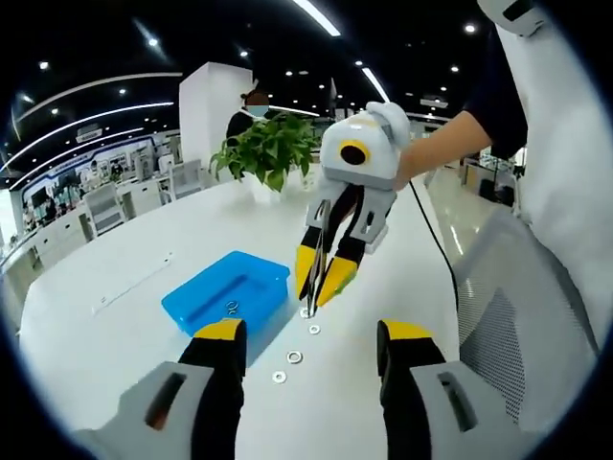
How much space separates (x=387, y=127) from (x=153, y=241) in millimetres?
658

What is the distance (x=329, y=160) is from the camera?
188 mm

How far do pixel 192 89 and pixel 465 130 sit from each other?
154.15 inches

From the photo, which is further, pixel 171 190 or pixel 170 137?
pixel 170 137

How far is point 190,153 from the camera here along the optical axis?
9.667 ft

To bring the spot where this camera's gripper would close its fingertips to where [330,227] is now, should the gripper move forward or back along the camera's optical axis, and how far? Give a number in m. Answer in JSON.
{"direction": "forward", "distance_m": 0.090}

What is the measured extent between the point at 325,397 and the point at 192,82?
4.053m

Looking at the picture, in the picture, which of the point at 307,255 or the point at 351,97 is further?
the point at 351,97

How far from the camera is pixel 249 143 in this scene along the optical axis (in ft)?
2.029

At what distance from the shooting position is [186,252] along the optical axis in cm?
43.2

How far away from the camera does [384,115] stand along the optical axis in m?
0.158

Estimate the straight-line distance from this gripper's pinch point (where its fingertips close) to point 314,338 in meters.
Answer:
0.145

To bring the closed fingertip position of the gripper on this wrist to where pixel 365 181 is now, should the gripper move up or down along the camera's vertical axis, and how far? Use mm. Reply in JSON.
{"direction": "up", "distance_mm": 107}

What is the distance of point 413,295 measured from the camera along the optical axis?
11.51 inches

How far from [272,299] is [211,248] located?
0.265 metres

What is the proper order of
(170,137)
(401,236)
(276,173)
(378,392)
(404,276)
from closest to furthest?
(378,392) < (404,276) < (401,236) < (276,173) < (170,137)

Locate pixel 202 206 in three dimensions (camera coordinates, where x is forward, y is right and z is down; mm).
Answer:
(766, -457, -101)

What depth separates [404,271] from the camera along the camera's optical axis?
0.353 meters

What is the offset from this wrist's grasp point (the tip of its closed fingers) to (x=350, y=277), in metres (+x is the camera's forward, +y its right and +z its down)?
(0.052, 0.030, -0.018)

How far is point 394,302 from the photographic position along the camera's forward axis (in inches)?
11.18

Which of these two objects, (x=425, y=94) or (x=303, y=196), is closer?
(x=303, y=196)

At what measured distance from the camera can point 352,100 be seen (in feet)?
15.333

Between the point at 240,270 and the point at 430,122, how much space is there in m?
6.243

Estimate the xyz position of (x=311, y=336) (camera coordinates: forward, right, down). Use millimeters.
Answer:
(238, 1, 139)

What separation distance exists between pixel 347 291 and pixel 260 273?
0.147m

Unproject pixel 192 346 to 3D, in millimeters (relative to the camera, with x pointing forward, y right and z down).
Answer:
(69, -53, 52)

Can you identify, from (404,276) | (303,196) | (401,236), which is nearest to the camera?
(404,276)
